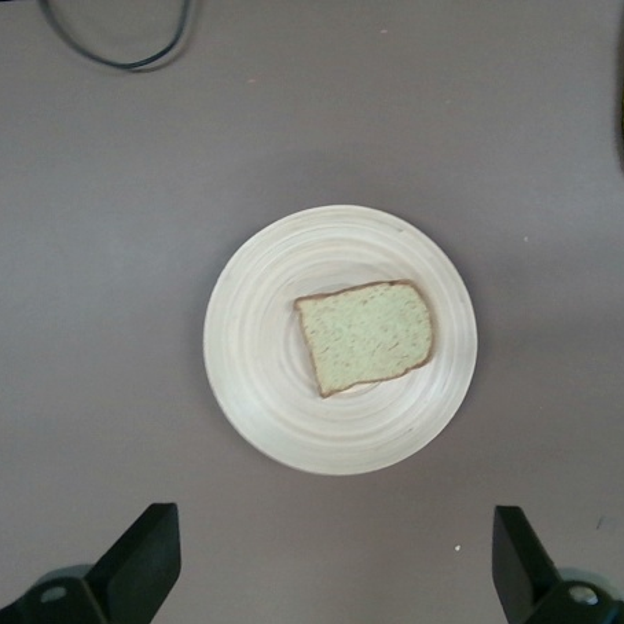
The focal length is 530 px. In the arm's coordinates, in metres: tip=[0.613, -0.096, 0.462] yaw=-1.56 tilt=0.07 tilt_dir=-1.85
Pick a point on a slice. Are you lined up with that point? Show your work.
Slice: at (370, 330)
Spot straight below the gripper: (336, 350)
Error right in the image ≈ 0.038 m
Error up in the image ≈ 0.022 m
Image right, in the arm's axes = (cos(yaw), sin(yaw)) = (cos(-1.56), sin(-1.56)) = (0.011, -1.000)
Image up, in the arm's axes = (-sin(yaw), cos(yaw)) = (1.000, 0.011)
Move = error right × image right + error up × image up = 0.038 × (0.011, -1.000) + 0.022 × (1.000, 0.011) = (0.022, -0.038) m
Target = tip + move = (0.613, -0.096) + (0.022, -0.038) = (0.635, -0.134) m
Distance to move = √(0.022² + (-0.038)²) = 0.044 m
Lined up (within 0.02 m)? 0.044 ≥ 0.02, so no
